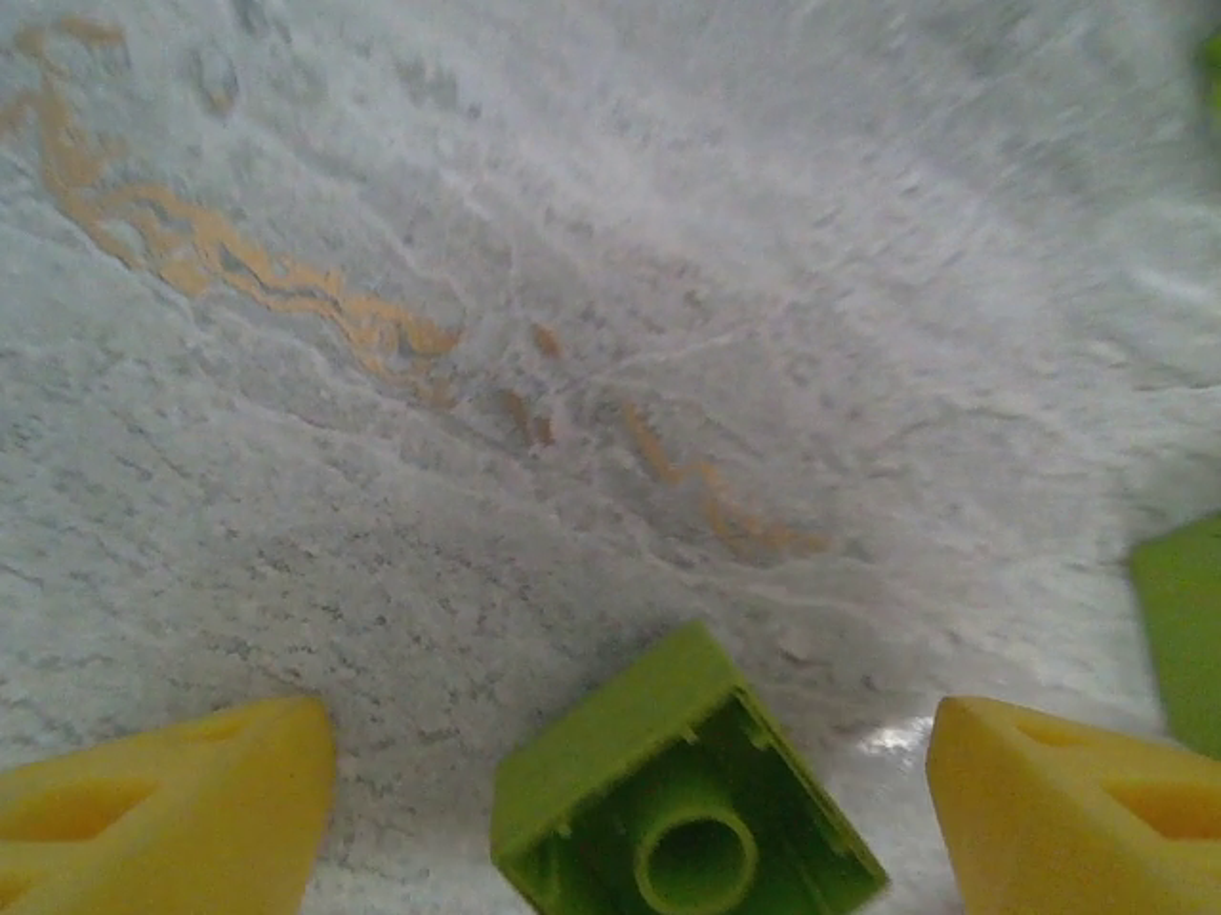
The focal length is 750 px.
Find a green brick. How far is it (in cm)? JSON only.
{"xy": [1176, 567], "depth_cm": 10.0}
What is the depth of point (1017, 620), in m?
0.11
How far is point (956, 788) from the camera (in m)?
0.09
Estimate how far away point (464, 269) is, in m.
0.09
